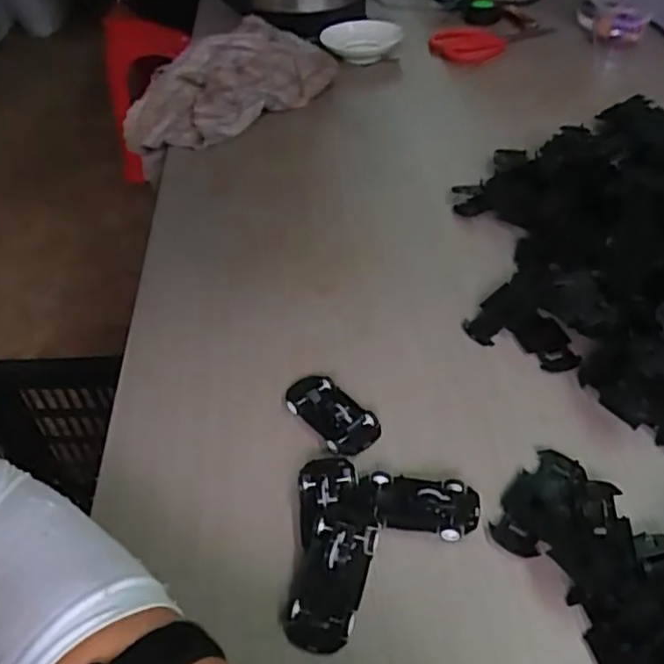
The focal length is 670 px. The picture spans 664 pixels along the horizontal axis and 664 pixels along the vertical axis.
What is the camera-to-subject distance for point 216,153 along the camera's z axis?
24.42 inches

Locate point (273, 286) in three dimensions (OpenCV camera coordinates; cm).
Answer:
(-4.1, -3.2, 46.8)

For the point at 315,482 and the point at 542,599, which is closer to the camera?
the point at 542,599

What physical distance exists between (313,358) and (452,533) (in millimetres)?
144

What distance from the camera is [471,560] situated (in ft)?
1.057

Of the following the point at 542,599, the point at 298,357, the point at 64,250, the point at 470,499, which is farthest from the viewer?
the point at 64,250

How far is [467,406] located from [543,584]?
0.109 metres

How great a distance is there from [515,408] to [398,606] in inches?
5.30

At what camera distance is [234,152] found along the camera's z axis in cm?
62.0

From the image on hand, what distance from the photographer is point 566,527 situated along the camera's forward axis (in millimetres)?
322

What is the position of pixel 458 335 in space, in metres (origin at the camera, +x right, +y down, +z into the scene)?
(0.082, 0.002, 0.433)

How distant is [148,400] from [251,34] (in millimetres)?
453

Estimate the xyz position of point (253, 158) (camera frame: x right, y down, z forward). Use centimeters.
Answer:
(-7.2, -16.0, 60.9)

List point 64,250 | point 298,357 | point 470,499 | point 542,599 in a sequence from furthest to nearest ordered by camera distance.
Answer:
point 64,250 > point 298,357 > point 470,499 > point 542,599

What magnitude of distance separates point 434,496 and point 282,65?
49.2cm

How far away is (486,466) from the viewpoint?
355 millimetres

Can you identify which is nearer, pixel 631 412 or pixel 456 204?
pixel 631 412

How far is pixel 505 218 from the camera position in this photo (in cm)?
51.2

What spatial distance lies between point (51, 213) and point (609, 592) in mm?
1744

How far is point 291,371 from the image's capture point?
41.4 cm

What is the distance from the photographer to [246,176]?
58.8 centimetres

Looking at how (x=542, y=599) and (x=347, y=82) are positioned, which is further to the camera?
(x=347, y=82)

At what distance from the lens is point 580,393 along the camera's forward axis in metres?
0.391
